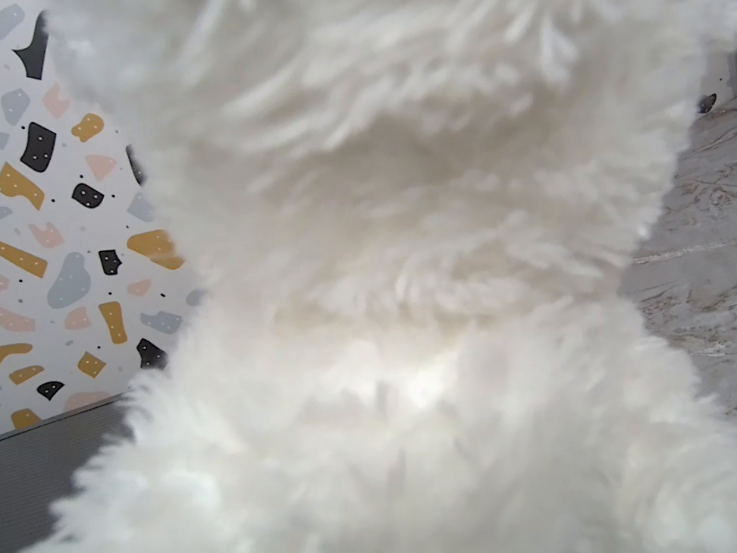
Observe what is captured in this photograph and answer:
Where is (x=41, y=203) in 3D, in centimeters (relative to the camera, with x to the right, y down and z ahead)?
(-34.6, -7.3, 59.0)

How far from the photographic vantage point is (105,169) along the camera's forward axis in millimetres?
594

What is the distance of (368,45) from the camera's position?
0.054 meters

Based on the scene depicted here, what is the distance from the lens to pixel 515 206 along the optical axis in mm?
68

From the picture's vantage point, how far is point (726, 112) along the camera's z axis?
671mm

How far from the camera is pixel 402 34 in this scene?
5.3 centimetres

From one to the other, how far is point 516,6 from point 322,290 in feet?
0.133

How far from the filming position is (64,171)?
0.587 m

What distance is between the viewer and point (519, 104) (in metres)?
0.060

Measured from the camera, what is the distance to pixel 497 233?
2.69 inches

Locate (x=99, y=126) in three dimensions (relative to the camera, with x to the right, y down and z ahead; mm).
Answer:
(-283, -150, 583)

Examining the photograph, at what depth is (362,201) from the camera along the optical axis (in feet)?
0.209

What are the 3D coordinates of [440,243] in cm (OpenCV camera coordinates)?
(1.0, -0.4, 6.7)

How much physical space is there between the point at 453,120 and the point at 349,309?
0.028 m

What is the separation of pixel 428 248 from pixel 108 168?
2.007 ft

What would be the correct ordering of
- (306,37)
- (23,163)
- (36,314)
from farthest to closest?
1. (36,314)
2. (23,163)
3. (306,37)

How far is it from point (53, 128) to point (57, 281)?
15.6 cm

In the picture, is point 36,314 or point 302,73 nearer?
point 302,73

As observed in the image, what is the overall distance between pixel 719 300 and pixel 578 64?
43.7 cm

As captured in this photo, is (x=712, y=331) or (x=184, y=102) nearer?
(x=184, y=102)

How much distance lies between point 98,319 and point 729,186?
28.85 inches

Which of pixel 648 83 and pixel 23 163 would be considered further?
pixel 23 163

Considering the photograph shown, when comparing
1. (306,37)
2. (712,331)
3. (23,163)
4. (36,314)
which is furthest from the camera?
(36,314)
